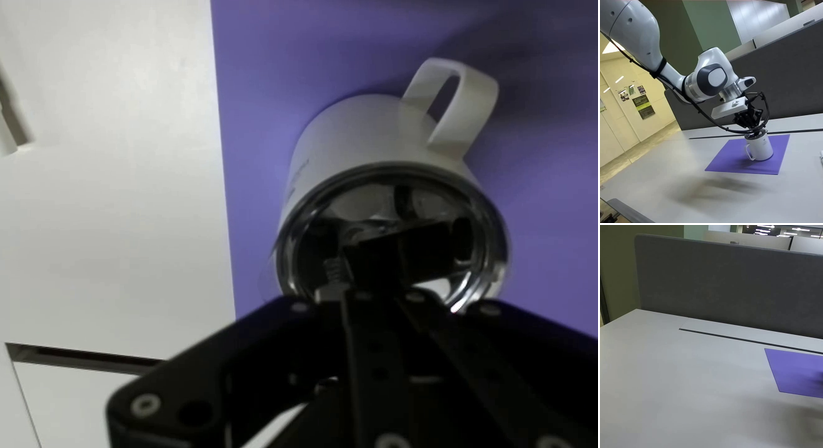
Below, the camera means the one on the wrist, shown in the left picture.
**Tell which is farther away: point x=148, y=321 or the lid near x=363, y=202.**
Point x=148, y=321.

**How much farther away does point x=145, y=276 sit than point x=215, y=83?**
6.6 cm.

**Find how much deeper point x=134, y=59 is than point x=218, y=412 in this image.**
14.9 cm.

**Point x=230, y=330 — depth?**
10.9 cm.

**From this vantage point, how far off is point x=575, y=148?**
24.3 cm.

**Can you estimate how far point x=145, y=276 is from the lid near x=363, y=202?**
19.0 cm.

